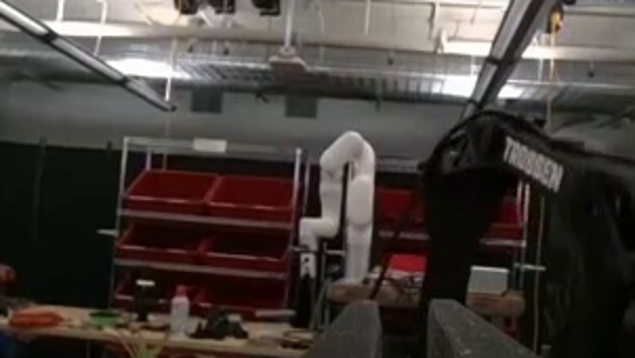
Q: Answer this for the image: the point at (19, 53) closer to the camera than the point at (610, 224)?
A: No.
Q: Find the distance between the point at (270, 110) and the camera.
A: Approx. 5.03 m.
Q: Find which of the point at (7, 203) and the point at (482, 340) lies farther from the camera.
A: The point at (7, 203).
